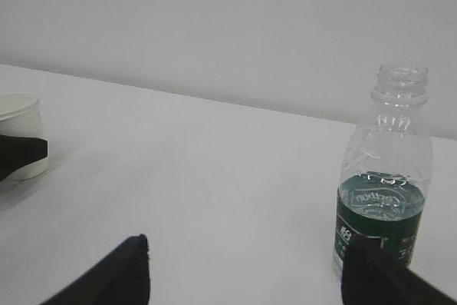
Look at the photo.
- To get my fingers lined up with the cup located at (19, 134), which way and how far do I move sideways? Answer in inches. Return JSON. Positive means right.
- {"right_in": -9.3}
- How far in the gripper's pointing direction does the bottle located at (383, 199) lie beyond the fingertips? Answer in inches. Return JSON.
- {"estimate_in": 4.4}
- Advance the TCP 20 inches along its approach direction: would it remain short of the cup located at (19, 134)? Return JSON.
- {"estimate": false}
- Relative to the gripper, how far over to the left or right is the bottle located at (383, 199)? Answer in inches. Return JSON. Use signs: + is right.
- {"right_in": 3.6}
